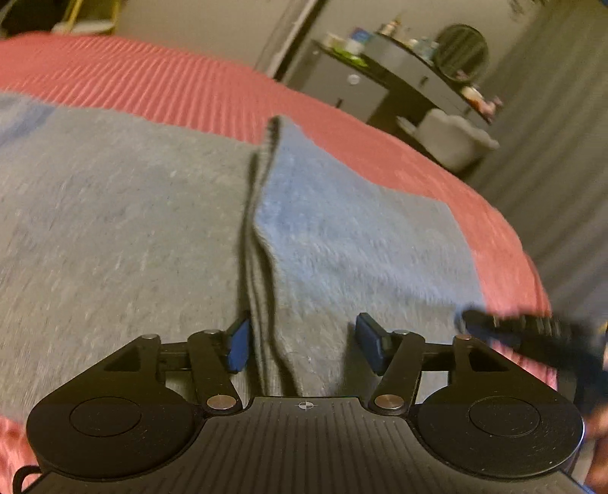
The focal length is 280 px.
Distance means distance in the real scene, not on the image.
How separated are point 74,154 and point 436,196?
20.45 inches

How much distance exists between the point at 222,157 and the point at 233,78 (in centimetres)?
26.3

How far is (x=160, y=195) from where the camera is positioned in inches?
5.90

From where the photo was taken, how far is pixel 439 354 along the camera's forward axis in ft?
0.285

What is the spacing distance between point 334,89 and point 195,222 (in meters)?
1.324

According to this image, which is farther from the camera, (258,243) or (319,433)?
(258,243)

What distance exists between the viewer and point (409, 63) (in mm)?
1134

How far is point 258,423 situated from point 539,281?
2.701 feet

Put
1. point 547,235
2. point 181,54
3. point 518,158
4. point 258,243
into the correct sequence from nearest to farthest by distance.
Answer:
point 258,243 → point 181,54 → point 547,235 → point 518,158

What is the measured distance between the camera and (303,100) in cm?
44.9

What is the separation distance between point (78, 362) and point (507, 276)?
1.988 ft

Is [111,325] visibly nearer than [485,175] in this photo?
Yes

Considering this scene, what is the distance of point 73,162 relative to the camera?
0.412 ft

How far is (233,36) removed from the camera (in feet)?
4.227

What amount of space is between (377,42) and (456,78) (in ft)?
2.242

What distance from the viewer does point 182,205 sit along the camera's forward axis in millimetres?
156

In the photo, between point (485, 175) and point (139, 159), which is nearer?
point (139, 159)

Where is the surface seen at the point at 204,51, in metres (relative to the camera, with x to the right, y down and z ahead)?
(-0.596, -1.172, 1.321)

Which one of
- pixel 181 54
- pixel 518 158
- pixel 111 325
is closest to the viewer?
pixel 111 325

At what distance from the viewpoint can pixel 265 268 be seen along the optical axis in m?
0.148

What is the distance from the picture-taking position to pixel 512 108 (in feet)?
4.177

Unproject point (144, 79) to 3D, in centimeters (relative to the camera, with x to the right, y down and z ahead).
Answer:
(-19.7, -20.7, 26.4)

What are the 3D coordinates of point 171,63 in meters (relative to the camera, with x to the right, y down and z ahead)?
(-0.198, -0.275, 0.323)
